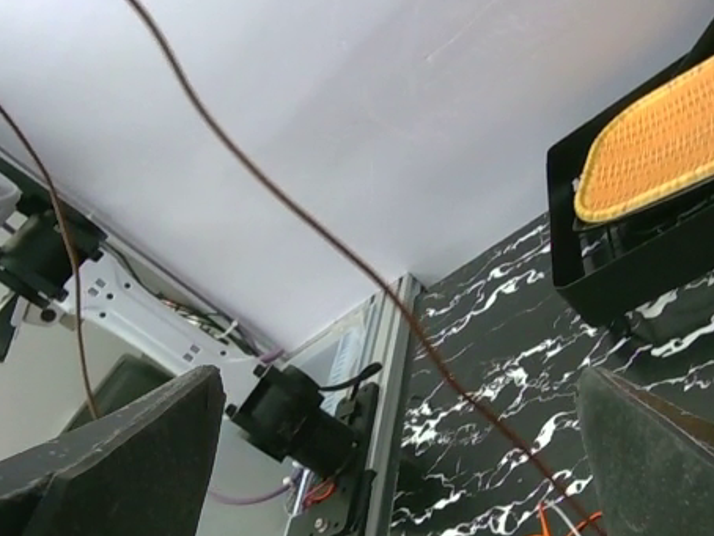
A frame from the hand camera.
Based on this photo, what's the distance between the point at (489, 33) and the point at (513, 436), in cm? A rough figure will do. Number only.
43
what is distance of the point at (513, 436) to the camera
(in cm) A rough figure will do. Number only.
51
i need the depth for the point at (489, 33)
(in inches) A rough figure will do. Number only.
27
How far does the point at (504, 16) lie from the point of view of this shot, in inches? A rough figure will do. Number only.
26
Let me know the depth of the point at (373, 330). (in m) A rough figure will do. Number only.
0.86
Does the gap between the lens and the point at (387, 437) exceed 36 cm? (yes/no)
yes
